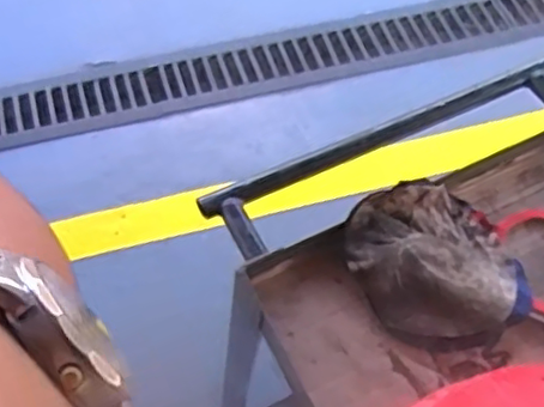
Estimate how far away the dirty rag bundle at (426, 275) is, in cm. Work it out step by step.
Edges: (375, 192), (488, 346)
True size: about 18.2 cm
Size in pixels = sqrt((488 - 375)^2 + (346 - 192)^2) = 191 px
Focal length: about 700 px
Depth = focal length * true size / size in pixels = 700 * 18.2 / 191 = 66.7 cm
